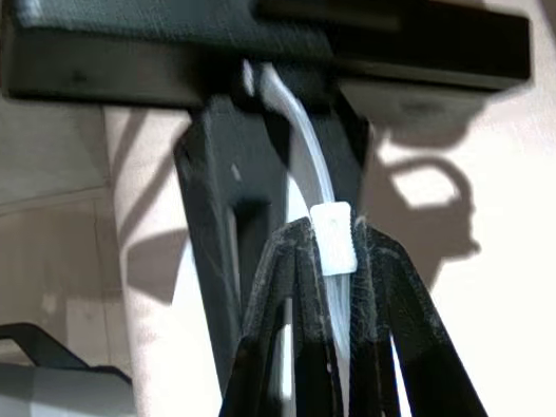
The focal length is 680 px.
**Question:** What's the z-distance of pixel (x=417, y=38) from the camera? Give it in centimeters.
**Answer:** roughly 17.6cm

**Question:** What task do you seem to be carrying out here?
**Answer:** I seem to be gripping or moving a small white slider along a clear plastic strip.

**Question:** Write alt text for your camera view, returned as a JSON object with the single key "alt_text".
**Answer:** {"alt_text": "Black gripper fingers around a small white piece on a translucent strip, above a pale, brightly lit surface."}

**Question:** Report the point-to-point distance between the spot at (x=331, y=234) and pixel (x=417, y=38). Give it in centimeters.
**Answer:** roughly 8.0cm

**Question:** Does pixel (x=70, y=229) or the spot at (x=331, y=234) sit farther from the camera?
**Answer:** pixel (x=70, y=229)

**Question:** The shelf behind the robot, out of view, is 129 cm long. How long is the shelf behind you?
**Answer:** The shelf behind me is 129 cm long.

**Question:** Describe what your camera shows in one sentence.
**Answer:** Two black gripper fingers meet at a small white piece on a clear plastic strip, with dark gripper parts above and shadows on a pale surface behind.

